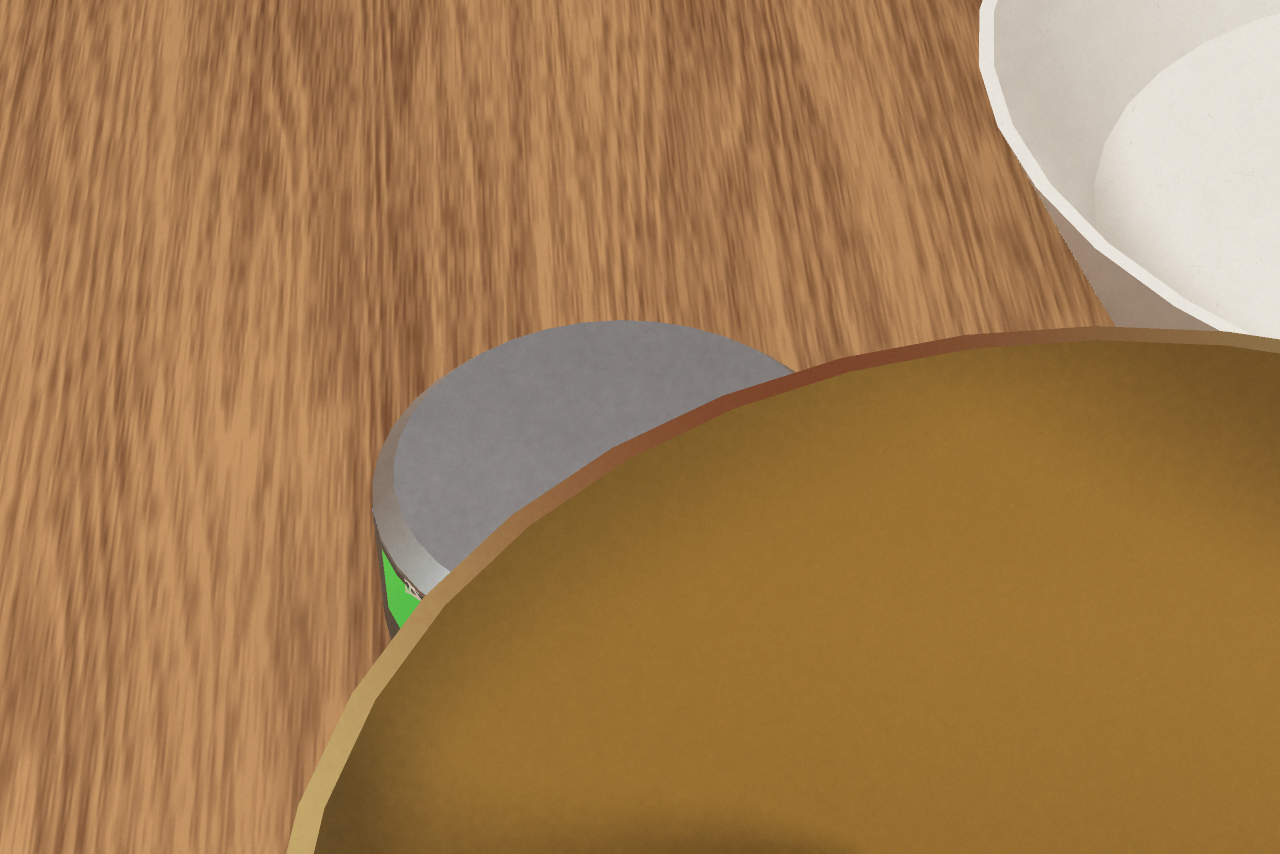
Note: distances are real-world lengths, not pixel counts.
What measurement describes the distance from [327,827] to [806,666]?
0.339ft

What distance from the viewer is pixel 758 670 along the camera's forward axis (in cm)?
37.7

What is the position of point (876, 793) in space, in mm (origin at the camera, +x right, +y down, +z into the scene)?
(36, 56, 404)

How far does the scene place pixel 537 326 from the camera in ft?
1.778

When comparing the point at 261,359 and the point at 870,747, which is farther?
the point at 261,359

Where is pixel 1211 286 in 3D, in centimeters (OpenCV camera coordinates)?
(11.6, -2.9, 54.1)

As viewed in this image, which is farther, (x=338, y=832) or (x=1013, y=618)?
(x=1013, y=618)

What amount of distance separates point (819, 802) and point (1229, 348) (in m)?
0.097

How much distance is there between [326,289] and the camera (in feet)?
1.813

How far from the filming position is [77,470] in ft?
1.678

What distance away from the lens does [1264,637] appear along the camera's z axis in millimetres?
382

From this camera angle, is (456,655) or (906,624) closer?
(456,655)

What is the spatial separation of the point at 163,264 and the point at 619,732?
231 millimetres

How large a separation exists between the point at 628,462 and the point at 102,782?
0.155 m

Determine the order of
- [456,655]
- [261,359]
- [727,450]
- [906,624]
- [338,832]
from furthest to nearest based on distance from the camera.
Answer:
[261,359] > [906,624] > [727,450] > [456,655] > [338,832]

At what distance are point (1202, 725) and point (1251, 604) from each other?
26mm

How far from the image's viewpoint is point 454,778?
0.335 meters

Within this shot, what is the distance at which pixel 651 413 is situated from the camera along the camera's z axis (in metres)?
0.467

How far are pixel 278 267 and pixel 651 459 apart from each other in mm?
234

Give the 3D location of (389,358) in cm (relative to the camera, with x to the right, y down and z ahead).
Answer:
(-5.0, -1.4, 53.5)

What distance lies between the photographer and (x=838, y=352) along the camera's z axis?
534 mm

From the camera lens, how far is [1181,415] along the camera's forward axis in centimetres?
36.1

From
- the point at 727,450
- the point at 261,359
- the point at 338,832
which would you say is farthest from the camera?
the point at 261,359
